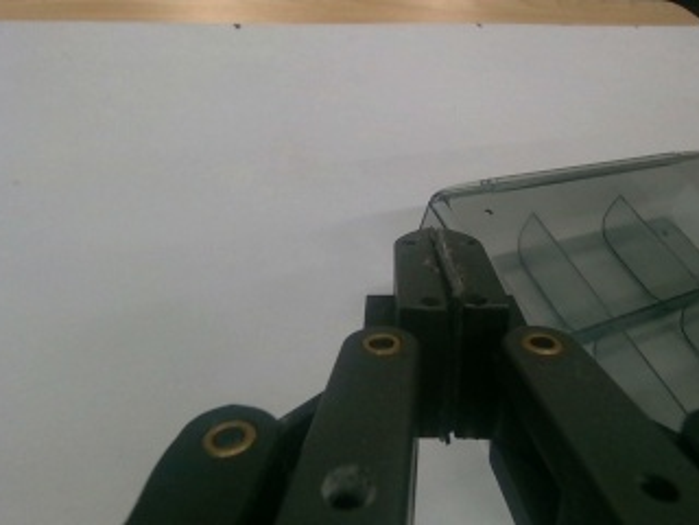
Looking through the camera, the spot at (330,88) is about 294 millimeters away.
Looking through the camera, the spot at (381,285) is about 206 millimeters away.
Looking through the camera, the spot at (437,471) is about 162 millimeters away.
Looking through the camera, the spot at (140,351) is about 170 millimeters away.
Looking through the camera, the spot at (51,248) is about 190 millimeters away.
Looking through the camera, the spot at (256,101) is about 273 millimeters away.
